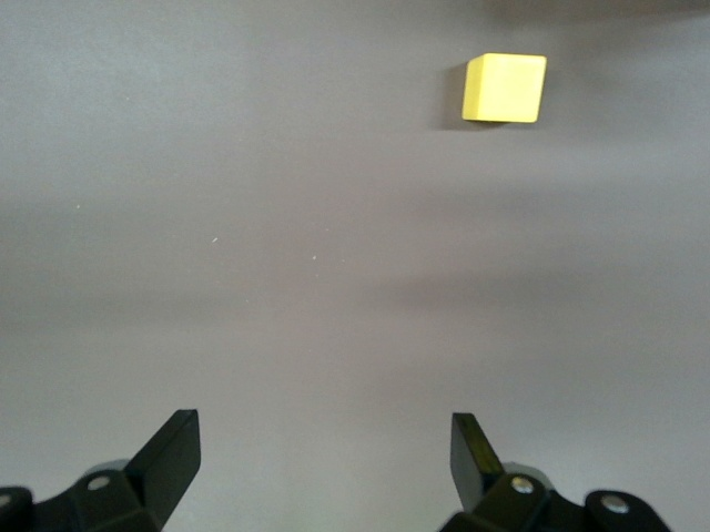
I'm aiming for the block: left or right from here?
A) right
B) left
A)
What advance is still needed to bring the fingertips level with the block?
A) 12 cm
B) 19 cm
B)
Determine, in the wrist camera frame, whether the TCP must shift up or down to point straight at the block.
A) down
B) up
B)
